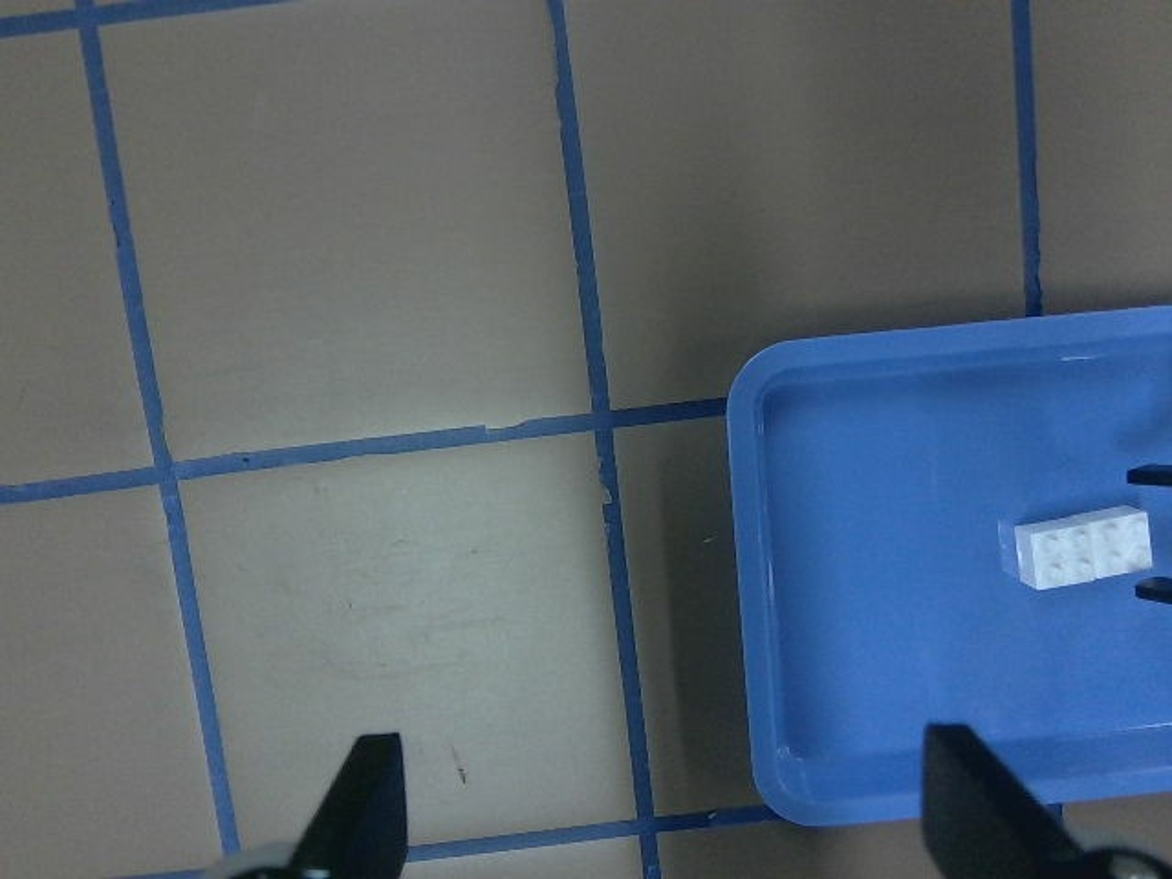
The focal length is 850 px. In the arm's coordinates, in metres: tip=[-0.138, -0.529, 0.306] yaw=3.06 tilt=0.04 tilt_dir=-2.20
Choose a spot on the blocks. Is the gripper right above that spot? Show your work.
Blocks: pixel (1085, 546)
Where the gripper would land: (604, 504)
Error right in the picture ≈ 0.259 m
Error up in the picture ≈ -0.025 m
Picture right, in the arm's axes = (cos(yaw), sin(yaw)) = (cos(3.06), sin(3.06)) = (-0.997, 0.082)
Picture up, in the arm's axes = (-sin(yaw), cos(yaw)) = (-0.082, -0.997)
Move = error right * picture right + error up * picture up = 0.259 * (-0.997, 0.082) + (-0.025) * (-0.082, -0.997) = (-0.256, 0.046) m
New position = tip + move = (-0.138, -0.529) + (-0.256, 0.046) = (-0.394, -0.483) m
Length of the move = sqrt((-0.256)^2 + 0.046^2) = 0.260 m
Lined up (within 0.02 m)? 0.260 >= 0.02, so no
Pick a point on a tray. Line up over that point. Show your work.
Tray: pixel (863, 605)
Where the gripper would land: (604, 504)
Error right in the picture ≈ 0.145 m
Error up in the picture ≈ -0.060 m
Picture right, in the arm's axes = (cos(yaw), sin(yaw)) = (cos(3.06), sin(3.06)) = (-0.997, 0.082)
Picture up, in the arm's axes = (-sin(yaw), cos(yaw)) = (-0.082, -0.997)
Move = error right * picture right + error up * picture up = 0.145 * (-0.997, 0.082) + (-0.060) * (-0.082, -0.997) = (-0.140, 0.072) m
New position = tip + move = (-0.138, -0.529) + (-0.140, 0.072) = (-0.278, -0.457) m
Length of the move = sqrt((-0.140)^2 + 0.072^2) = 0.157 m
Lined up before the move (within 0.02 m)? 0.157 >= 0.02, so no
